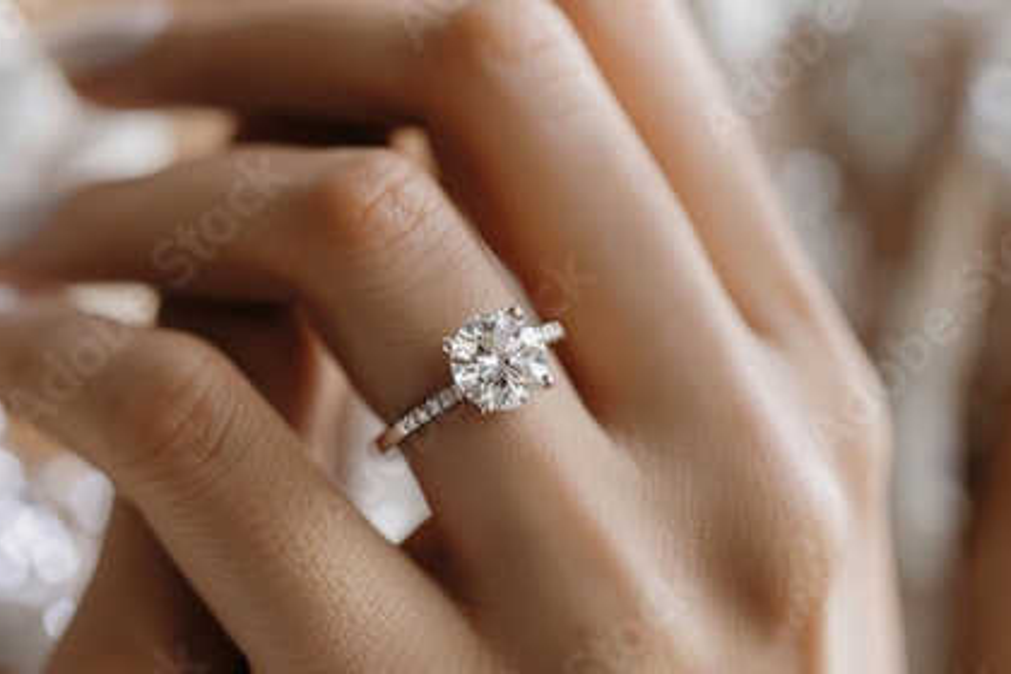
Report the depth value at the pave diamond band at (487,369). 18.3 cm.
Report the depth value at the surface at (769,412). 20.3 cm.
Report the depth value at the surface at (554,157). 19.7 cm.
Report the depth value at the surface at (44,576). 23.1 cm.
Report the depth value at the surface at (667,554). 19.7 cm.
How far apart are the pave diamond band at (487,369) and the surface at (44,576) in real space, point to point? 7.2 cm.
